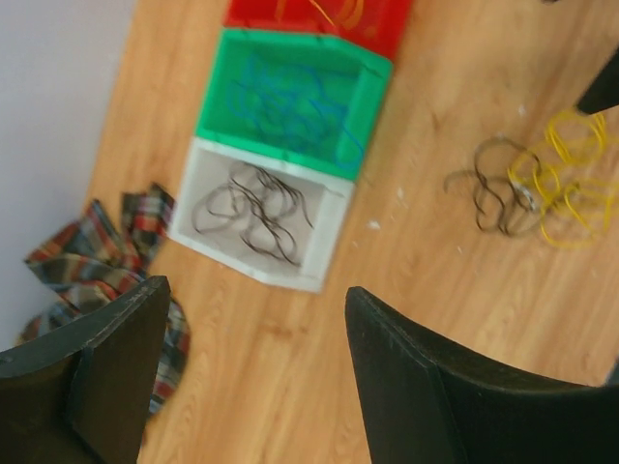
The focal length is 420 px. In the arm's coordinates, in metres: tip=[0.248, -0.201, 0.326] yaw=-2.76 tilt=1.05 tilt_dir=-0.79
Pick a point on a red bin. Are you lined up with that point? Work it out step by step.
Red bin: at (366, 21)
Spot straight below the gripper: (437, 271)
Offset right in the picture: about -0.055 m
Offset up in the picture: about 0.244 m
Picture right, in the arm's axes = (cos(yaw), sin(yaw)) = (cos(-2.76), sin(-2.76)) = (-0.928, -0.372)
Picture up, in the arm's axes = (-sin(yaw), cos(yaw)) = (0.372, -0.928)
Move = offset right * picture right + offset up * picture up = -0.055 * (-0.928, -0.372) + 0.244 * (0.372, -0.928) = (0.142, -0.206) m
Goal = tip + move = (0.248, -0.201) + (0.142, -0.206) = (0.390, -0.407) m
Distance to move = sqrt(0.142^2 + (-0.206)^2) = 0.250 m
Lined up (within 0.02 m)? 0.250 >= 0.02, so no
